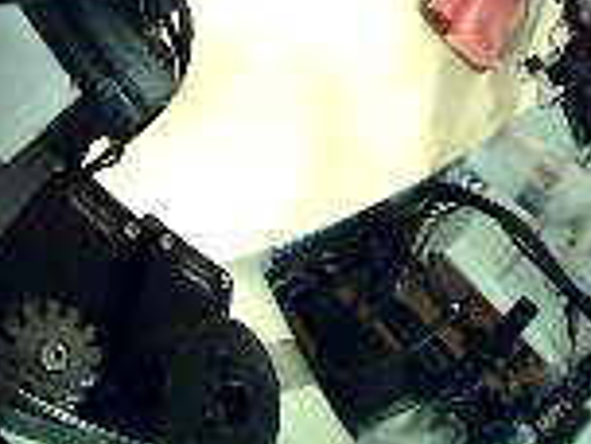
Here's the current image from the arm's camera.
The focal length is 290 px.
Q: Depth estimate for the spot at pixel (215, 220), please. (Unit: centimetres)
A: I'd estimate 22.0 centimetres.
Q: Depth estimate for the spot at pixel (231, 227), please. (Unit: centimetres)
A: That's 23.6 centimetres.
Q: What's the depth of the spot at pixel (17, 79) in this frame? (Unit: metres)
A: 0.087 metres, roughly.
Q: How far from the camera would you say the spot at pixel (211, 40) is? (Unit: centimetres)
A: It's roughly 11.6 centimetres from the lens.
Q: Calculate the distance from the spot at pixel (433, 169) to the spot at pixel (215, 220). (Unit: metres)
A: Just about 0.256 metres.
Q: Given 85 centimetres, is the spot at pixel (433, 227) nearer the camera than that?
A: No.
